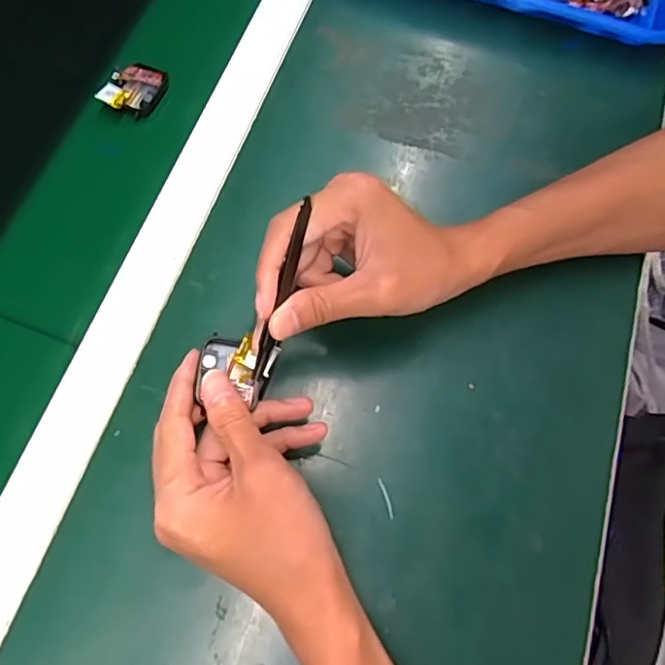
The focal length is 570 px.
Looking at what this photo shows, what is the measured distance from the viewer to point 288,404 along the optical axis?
1.098ft

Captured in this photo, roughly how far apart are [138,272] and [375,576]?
10.90 inches

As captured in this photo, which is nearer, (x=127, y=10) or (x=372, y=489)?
(x=372, y=489)

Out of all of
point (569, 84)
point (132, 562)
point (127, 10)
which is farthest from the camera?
point (127, 10)

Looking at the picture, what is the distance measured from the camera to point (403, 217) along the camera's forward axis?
31.9 cm

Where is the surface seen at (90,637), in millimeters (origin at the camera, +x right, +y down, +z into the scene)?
(-134, 166, 316)

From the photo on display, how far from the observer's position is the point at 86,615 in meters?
0.319

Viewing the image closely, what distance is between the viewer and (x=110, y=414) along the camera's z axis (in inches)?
14.01

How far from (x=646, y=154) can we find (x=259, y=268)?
0.266m

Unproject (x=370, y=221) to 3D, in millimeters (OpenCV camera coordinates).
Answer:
(19, -61, 311)

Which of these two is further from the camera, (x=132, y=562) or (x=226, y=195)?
(x=226, y=195)

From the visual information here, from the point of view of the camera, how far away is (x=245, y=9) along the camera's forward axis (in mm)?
461

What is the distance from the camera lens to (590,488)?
1.224 feet

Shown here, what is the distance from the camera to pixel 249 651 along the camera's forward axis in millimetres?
324

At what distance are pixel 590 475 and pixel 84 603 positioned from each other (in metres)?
0.305

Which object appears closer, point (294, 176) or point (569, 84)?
point (294, 176)

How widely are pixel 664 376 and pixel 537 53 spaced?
0.457 m

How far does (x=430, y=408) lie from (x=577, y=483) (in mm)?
94

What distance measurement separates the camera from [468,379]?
0.384 meters

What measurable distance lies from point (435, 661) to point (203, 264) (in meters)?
0.270

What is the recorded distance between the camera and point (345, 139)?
435mm

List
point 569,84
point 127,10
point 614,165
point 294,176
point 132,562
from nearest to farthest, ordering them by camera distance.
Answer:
point 132,562, point 614,165, point 294,176, point 569,84, point 127,10

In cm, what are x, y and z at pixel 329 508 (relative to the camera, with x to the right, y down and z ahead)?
(-0.4, 10.2, 35.3)
